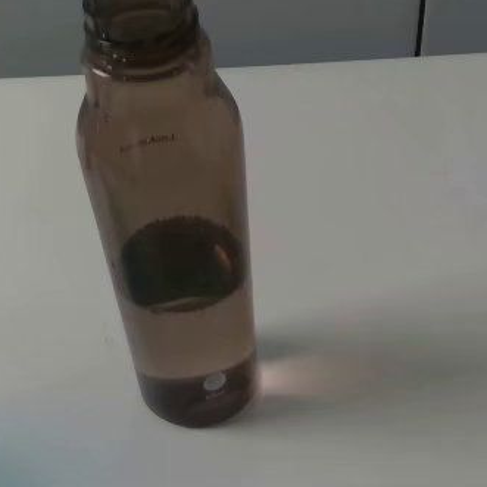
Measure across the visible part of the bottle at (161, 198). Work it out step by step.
True span ≈ 6.1 cm
Edges: (91, 204), (245, 191)
Span in pixels = √((245 − 91)² + (204 − 191)²) = 155 px
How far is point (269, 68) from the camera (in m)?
0.637
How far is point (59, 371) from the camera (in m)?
0.475
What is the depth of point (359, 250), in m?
0.525
